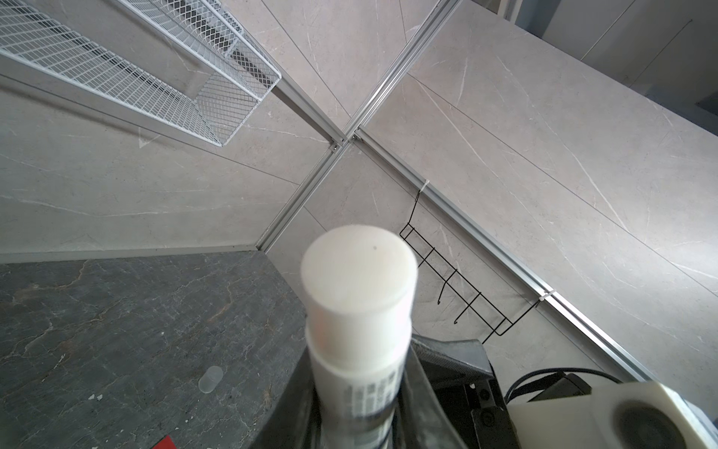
> Looking from the camera, how much further away is the spot at pixel (402, 73) than the spot at pixel (208, 30)?
around 414 mm
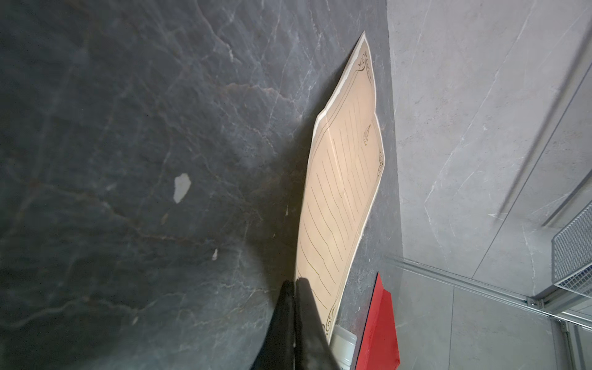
> Looking from the camera, how much further away is the spot at pixel (448, 118) than the spot at pixel (344, 123)?
around 184 mm
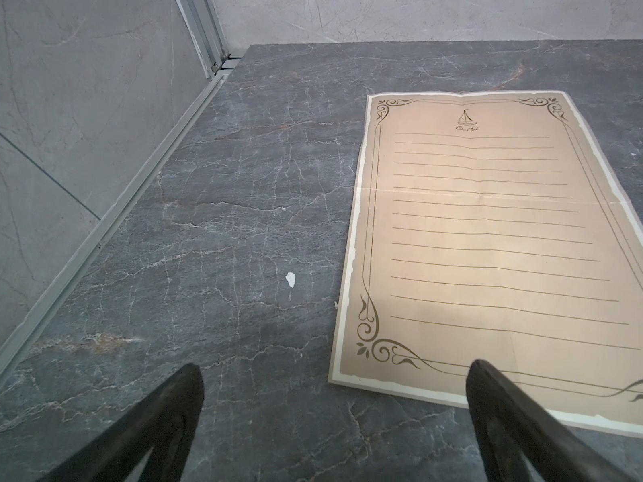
> Looking from the camera, how much further away is the spot at pixel (239, 74) than the spot at pixel (326, 292)?
around 168 mm
